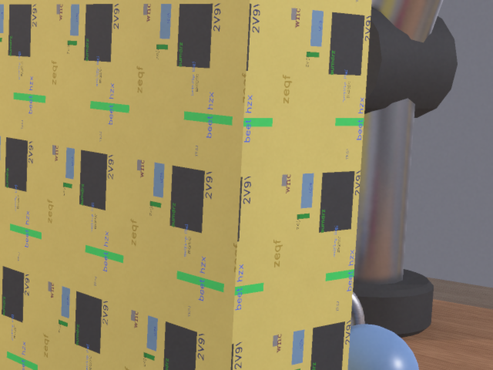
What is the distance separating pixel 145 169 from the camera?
35.1 centimetres

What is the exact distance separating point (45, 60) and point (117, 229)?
2.91 inches

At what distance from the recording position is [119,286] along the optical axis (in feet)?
1.20

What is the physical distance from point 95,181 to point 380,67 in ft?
1.24

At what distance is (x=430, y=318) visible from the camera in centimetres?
77.7

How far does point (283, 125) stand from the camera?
32.7cm

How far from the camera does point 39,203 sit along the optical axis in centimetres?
39.9

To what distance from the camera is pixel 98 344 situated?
37.5cm

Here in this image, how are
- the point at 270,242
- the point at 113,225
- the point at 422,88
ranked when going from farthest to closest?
1. the point at 422,88
2. the point at 113,225
3. the point at 270,242

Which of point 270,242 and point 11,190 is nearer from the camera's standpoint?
point 270,242

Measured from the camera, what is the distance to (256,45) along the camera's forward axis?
0.32 m

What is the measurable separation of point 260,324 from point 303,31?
9.2 centimetres

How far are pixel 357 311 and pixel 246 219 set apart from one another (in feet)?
0.95

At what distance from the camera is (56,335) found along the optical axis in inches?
15.53

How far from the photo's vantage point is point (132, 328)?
360 millimetres

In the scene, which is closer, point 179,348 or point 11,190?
point 179,348

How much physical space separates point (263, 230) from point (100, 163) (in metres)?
0.07

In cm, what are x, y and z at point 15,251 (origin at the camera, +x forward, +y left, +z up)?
(41.4, 9.1, -2.6)

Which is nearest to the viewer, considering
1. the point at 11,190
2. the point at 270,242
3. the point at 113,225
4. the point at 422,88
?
the point at 270,242

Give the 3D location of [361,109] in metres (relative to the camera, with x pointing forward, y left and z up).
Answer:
(0.352, -0.038, 0.025)

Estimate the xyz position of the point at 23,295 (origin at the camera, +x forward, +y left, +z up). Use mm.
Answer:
(410, 87, -43)

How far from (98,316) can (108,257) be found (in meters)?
0.02
